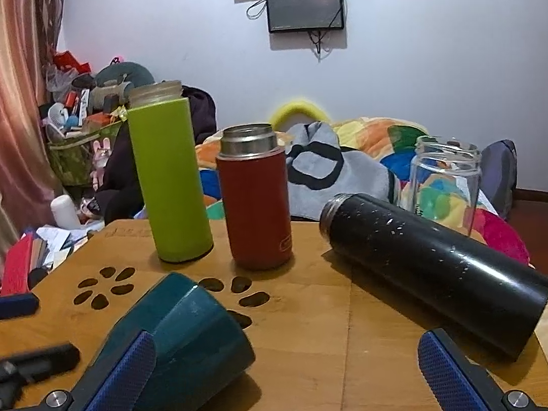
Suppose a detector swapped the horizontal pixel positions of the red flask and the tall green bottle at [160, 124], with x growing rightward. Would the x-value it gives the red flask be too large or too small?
too small

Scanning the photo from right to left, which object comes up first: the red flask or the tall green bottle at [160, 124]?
the red flask

